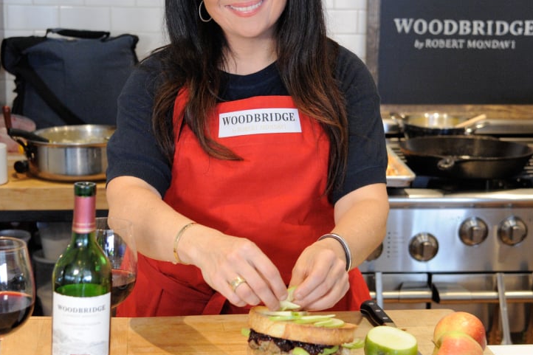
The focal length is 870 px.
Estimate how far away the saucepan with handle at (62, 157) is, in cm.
274.4
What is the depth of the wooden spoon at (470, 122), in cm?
331.6
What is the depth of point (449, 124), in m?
3.383
